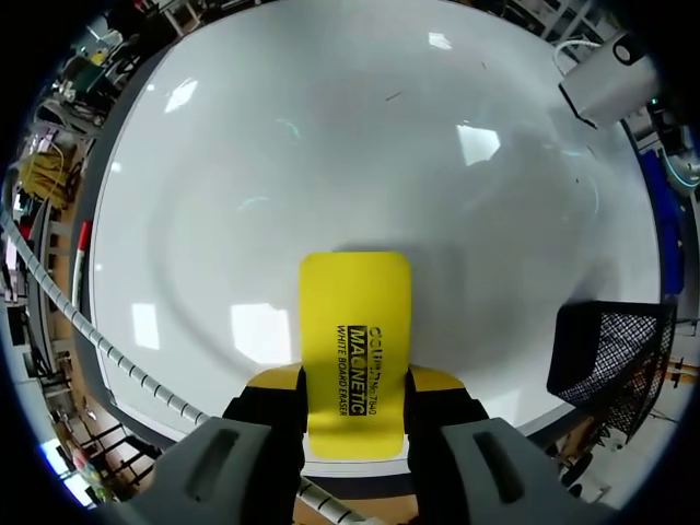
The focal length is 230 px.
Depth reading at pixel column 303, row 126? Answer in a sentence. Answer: It's roughly 13.2 centimeters from the lens.
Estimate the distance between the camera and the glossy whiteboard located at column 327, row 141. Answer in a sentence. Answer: The glossy whiteboard located at column 327, row 141 sits about 13.0 centimeters away.
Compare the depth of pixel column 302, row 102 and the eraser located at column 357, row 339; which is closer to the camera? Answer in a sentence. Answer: It's the eraser located at column 357, row 339.
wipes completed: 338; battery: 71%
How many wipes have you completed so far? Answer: I have completed 338 wipes.
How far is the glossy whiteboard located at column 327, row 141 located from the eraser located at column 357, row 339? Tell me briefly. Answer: Approximately 11.8 centimeters.
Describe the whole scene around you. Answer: A glossy whiteboard with a few faint marks and bright light reflections fills most of my view, and my gripper holds a yellow eraser with black lettering in front of it. A black mesh holder is at the board's right side, and a red and white marker is at its left edge. Beyond the board is a cluttered room with furniture and equipment, and a striped, wrapped cable runs across the lower left.
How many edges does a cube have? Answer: Twelve edges.
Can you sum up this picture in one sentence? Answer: My gripper is holding a yellow magnetic whiteboard eraser over a shiny whiteboard in a cluttered room.
